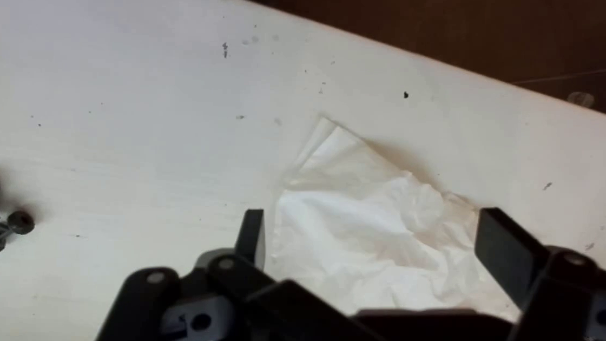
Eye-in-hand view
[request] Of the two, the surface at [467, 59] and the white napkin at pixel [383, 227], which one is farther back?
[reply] surface at [467, 59]
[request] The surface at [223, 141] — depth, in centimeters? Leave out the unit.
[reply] 23.6
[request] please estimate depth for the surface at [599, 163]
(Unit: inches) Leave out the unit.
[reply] 11.9
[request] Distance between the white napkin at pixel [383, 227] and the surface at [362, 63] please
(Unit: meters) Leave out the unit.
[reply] 0.111
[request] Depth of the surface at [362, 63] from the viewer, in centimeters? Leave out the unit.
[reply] 24.4
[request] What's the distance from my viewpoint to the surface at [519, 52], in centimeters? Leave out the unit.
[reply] 132.4
